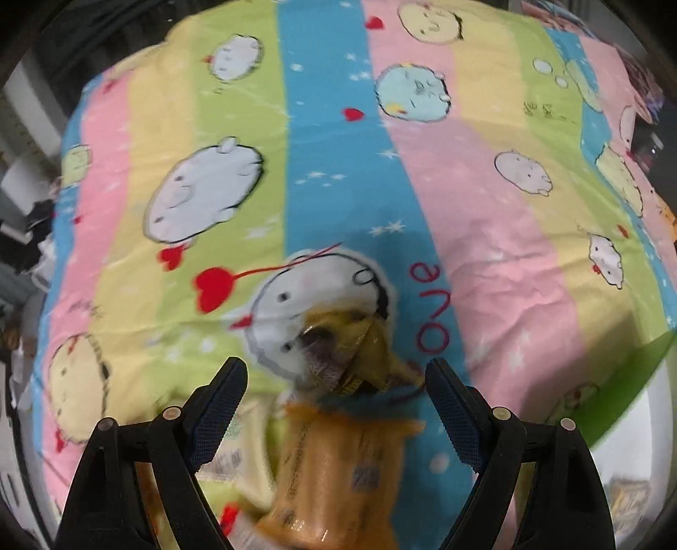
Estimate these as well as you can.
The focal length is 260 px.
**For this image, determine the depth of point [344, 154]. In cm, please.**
approx. 24.9 cm

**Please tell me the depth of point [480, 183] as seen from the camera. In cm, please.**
approx. 21.4 cm

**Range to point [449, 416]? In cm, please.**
approx. 8.1 cm

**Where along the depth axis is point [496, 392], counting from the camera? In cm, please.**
approx. 13.9 cm

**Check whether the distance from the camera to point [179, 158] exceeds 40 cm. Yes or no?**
no

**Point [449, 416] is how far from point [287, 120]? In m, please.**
approx. 0.343 m

